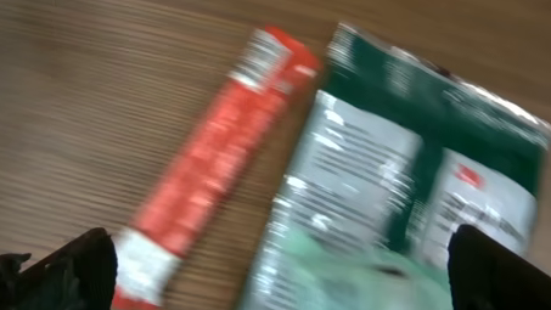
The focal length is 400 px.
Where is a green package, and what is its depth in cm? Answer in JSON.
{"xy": [421, 156], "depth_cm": 21.6}
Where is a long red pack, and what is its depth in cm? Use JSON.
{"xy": [275, 71], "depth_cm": 21.5}
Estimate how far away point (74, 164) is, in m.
0.186
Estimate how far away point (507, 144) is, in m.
0.230
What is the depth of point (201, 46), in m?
0.212
